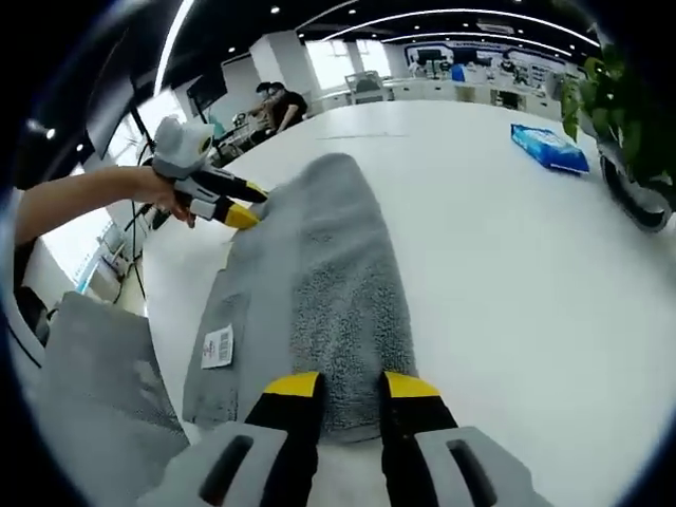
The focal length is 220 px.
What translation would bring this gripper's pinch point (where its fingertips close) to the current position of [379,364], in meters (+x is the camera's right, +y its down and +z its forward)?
(0.006, -0.005, -0.020)

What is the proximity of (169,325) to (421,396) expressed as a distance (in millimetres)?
296

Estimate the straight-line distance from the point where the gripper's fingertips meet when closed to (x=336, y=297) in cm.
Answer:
4.3

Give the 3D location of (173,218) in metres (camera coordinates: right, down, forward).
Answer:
(-0.563, -0.164, 0.550)

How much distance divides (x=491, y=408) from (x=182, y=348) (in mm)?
282

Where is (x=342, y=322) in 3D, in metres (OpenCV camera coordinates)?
(-0.003, 0.031, 0.127)

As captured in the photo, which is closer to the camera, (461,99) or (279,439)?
(279,439)

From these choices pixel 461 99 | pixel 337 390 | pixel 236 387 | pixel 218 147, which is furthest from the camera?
pixel 461 99

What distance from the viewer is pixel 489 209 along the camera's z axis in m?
0.192

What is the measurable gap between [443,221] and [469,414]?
169 millimetres

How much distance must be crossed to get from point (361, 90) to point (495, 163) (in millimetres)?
2823

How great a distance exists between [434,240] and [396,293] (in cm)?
8.1

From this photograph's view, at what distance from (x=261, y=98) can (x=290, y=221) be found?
9.096 feet

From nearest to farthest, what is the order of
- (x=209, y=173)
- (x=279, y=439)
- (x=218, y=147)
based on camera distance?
(x=279, y=439)
(x=209, y=173)
(x=218, y=147)

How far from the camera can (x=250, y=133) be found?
187.6 cm

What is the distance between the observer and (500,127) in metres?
0.351

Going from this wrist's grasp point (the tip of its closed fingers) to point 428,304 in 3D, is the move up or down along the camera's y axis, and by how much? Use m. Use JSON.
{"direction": "up", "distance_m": 0.030}

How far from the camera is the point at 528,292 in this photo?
0.126 m

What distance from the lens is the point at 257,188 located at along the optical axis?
0.985ft

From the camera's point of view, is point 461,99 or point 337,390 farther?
point 461,99

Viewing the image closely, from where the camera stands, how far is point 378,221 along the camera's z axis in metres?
0.183

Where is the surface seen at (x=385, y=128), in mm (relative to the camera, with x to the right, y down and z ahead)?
(92, -340, 457)

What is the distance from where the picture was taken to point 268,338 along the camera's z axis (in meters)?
0.143

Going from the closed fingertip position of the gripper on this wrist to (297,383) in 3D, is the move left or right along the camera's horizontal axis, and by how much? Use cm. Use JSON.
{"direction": "left", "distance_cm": 3.4}

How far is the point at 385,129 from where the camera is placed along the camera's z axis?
45.1 cm

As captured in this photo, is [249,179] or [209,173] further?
[249,179]

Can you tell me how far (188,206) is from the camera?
233 millimetres
